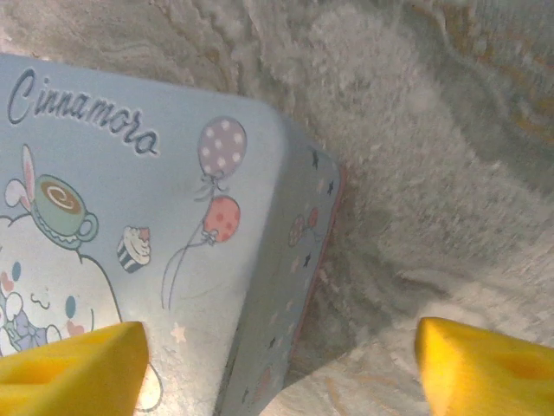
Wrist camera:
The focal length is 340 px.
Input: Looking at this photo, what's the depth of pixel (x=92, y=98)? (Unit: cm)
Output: Approximately 11 centimetres.
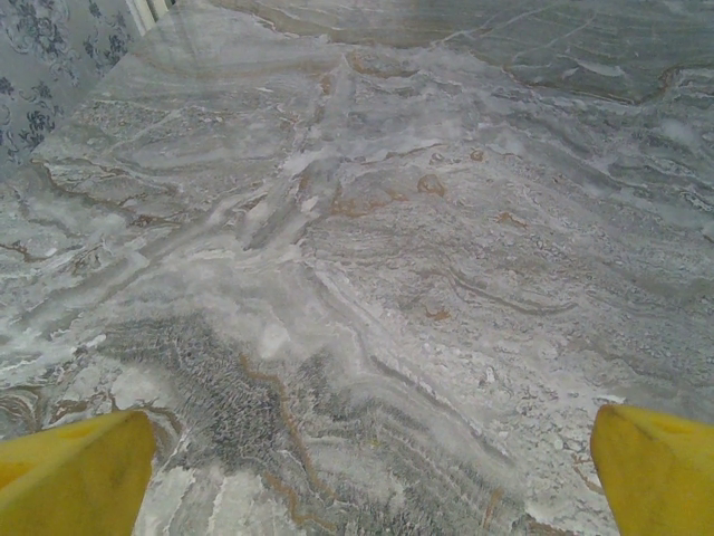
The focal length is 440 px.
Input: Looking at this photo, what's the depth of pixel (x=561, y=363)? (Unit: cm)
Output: Approximately 16 centimetres.
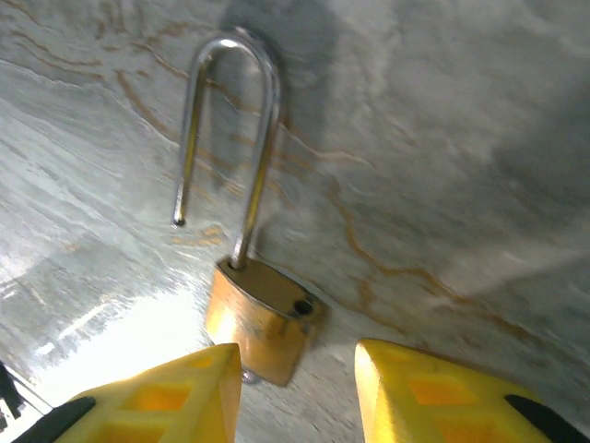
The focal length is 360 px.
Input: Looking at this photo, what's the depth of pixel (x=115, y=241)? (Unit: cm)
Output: Approximately 13 centimetres.
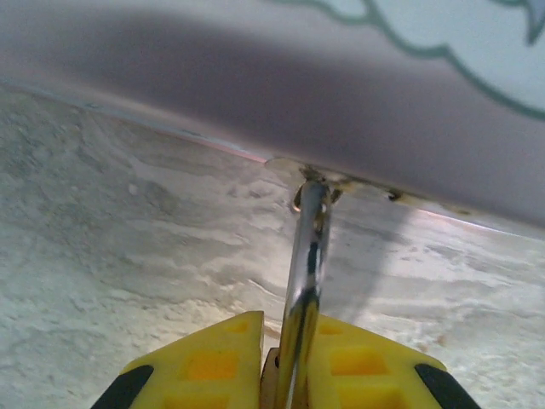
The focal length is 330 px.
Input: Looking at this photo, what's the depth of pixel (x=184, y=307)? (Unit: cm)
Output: Approximately 10 centimetres.
